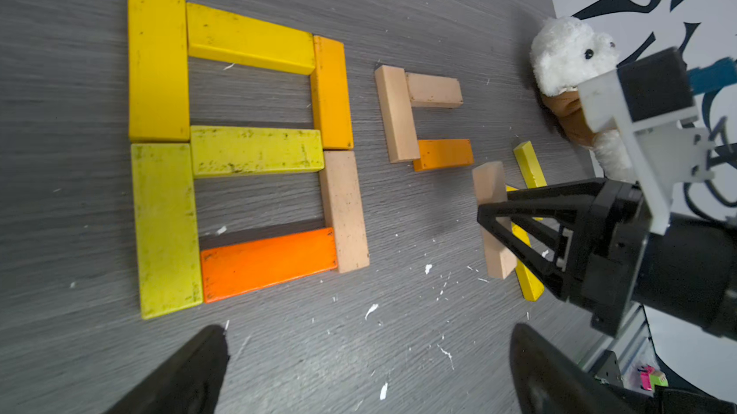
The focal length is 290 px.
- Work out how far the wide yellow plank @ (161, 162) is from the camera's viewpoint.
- Approx. 16.9 centimeters.
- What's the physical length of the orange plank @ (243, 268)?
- Approx. 8.8 centimeters.
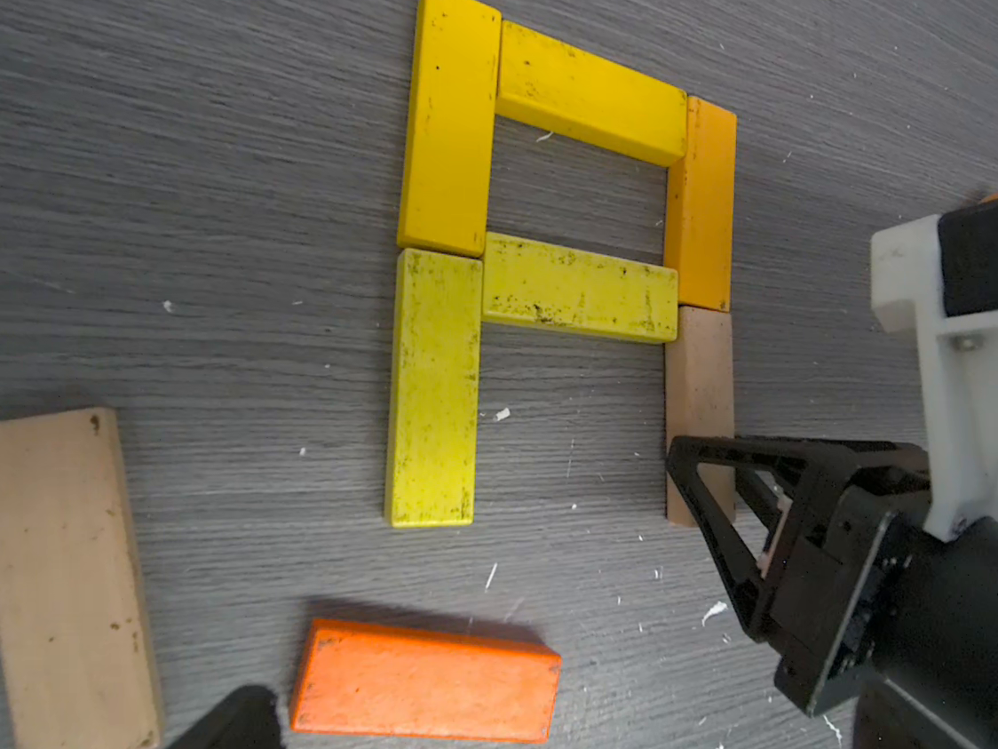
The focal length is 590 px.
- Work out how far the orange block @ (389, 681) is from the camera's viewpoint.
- Approx. 19.1 centimeters.
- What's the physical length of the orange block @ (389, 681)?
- Approx. 8.8 centimeters.
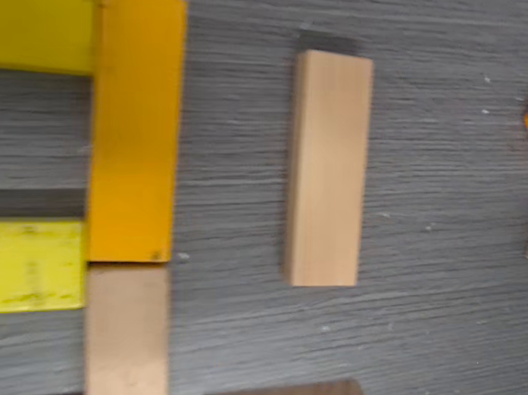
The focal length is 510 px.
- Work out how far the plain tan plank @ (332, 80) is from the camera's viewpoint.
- Approx. 20.6 centimeters.
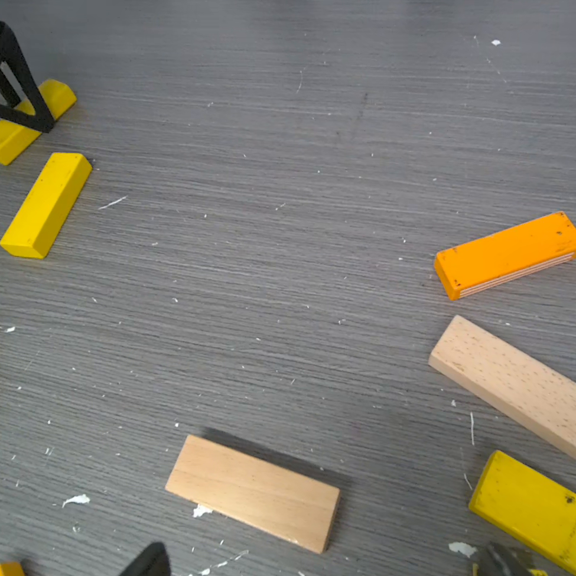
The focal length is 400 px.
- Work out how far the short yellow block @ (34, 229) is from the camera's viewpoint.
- Approx. 30.2 centimeters.
